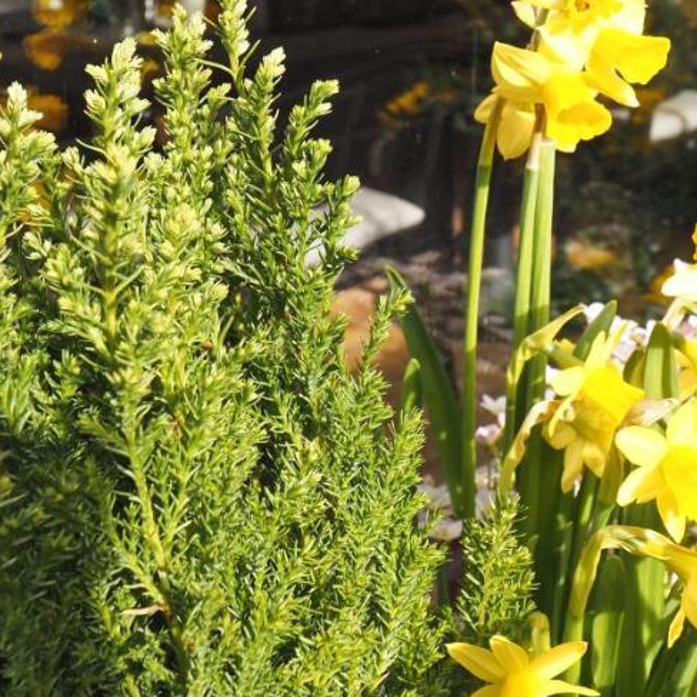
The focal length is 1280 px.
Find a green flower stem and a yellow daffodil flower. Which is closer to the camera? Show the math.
Green flower stem: at (473, 297), depth ~ 49.8 cm
Yellow daffodil flower: at (572, 56), depth ~ 42.5 cm
Depths: 42.5 < 49.8
Closer to the camera: yellow daffodil flower
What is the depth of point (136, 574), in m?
0.36
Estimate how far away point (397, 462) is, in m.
0.42
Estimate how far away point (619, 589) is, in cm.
46.6
